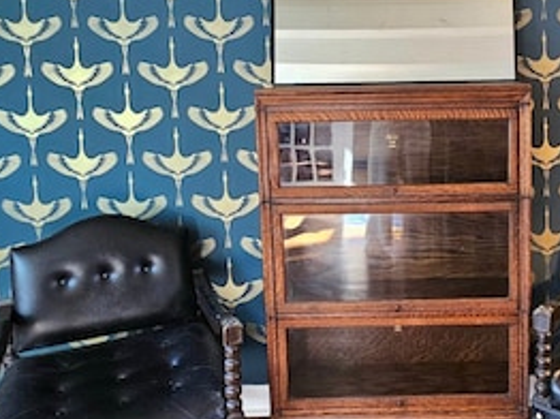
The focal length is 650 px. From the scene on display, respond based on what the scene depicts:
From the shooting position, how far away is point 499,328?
2234 millimetres

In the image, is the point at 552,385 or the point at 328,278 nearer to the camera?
the point at 552,385

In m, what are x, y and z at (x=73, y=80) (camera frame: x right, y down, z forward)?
(-0.76, -0.51, 2.68)

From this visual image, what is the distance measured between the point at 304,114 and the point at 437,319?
2.77 ft

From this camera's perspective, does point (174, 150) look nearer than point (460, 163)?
No

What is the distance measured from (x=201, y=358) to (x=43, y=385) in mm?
457

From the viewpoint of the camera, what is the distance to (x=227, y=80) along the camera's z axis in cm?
258

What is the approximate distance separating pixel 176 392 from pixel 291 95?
97 centimetres

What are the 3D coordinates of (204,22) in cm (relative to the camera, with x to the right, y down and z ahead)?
(-28, -72, 255)

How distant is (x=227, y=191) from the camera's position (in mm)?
2672

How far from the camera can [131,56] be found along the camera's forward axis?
2628 millimetres

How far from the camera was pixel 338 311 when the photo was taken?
232cm

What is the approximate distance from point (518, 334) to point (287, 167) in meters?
0.99

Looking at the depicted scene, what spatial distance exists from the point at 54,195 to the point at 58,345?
568mm

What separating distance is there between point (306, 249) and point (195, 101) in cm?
75

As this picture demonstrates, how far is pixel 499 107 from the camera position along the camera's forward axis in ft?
6.68

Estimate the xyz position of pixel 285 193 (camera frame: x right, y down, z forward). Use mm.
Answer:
(30, -60, 2242)

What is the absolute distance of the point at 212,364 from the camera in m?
2.25

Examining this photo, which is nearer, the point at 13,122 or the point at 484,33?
the point at 484,33

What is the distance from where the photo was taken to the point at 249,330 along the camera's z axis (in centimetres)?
279

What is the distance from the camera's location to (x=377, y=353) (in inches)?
94.5
